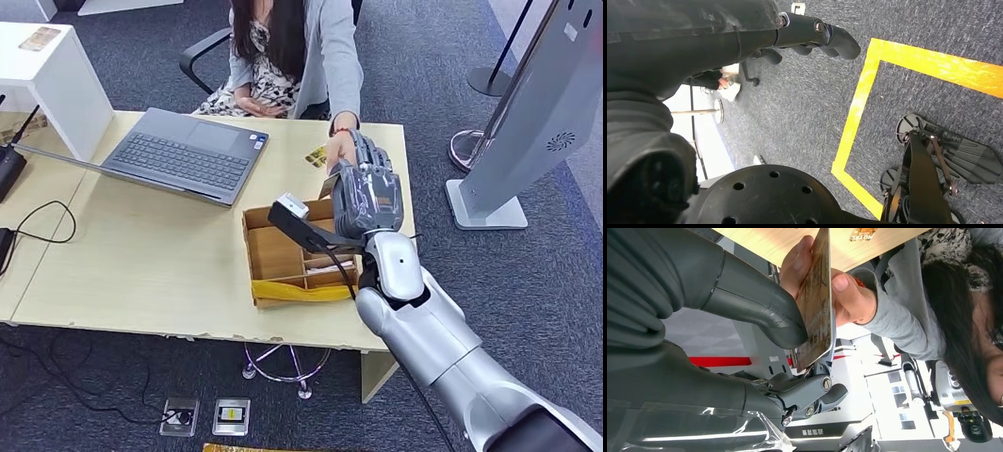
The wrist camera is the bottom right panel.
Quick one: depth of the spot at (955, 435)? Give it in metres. ~1.45 m
